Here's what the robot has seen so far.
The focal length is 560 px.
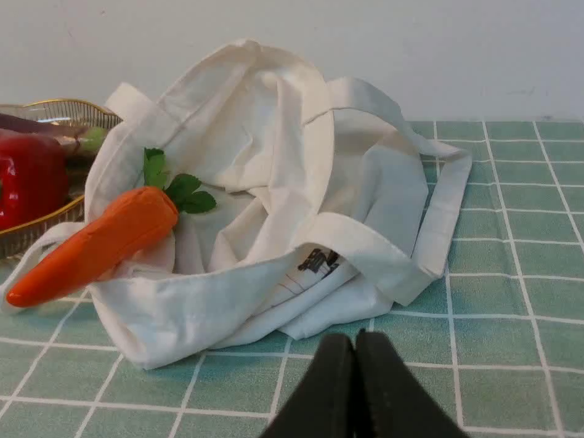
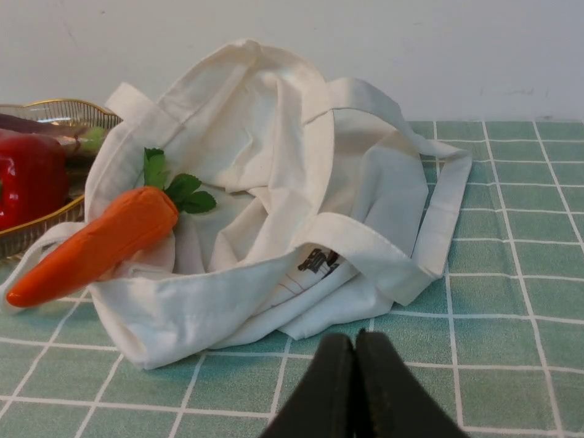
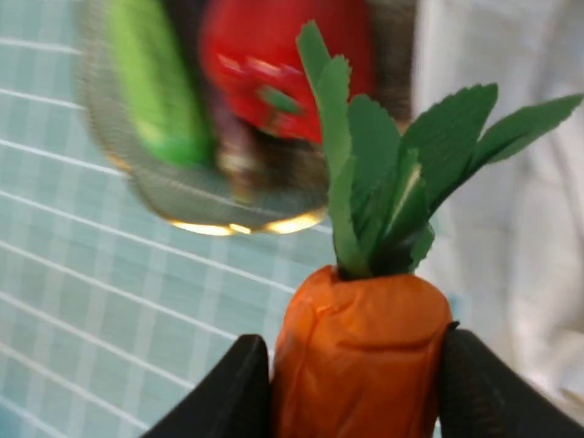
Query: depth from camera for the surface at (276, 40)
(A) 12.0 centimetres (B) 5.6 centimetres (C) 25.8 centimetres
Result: C
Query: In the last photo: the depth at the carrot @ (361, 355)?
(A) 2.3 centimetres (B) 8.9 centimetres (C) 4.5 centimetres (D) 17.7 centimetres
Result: B
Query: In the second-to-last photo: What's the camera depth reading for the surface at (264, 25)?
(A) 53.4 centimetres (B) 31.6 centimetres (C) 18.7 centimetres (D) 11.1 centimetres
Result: A
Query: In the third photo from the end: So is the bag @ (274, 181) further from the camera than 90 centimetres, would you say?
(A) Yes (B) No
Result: B
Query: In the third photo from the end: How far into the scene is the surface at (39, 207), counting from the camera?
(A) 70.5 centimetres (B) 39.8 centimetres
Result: B
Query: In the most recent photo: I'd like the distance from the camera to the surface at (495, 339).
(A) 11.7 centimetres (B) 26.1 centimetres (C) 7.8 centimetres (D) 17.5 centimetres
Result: B
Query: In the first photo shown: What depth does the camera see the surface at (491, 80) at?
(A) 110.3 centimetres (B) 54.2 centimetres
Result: B
